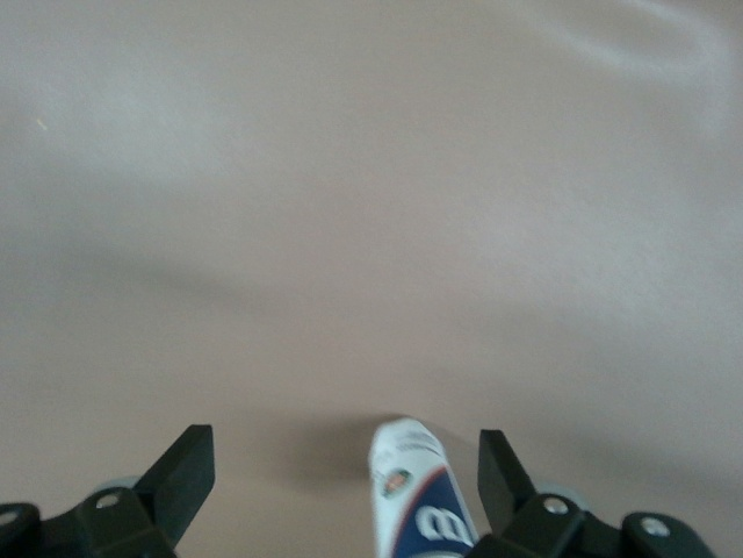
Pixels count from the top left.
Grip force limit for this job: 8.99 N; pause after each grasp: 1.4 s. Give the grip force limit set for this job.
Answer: The grip force limit is 8.99 N.
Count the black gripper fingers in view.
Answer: There are two black gripper fingers.
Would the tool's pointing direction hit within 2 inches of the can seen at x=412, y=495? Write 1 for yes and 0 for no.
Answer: 0
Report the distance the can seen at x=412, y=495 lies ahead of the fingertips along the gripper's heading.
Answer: About 6.4 inches
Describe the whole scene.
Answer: A plain greyish-beige surface with soft shadows and glare fills most of the view. At the bottom edge, a white and dark blue printed item with pale lettering sits between the black fingers of a gripper.
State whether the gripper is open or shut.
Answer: Open
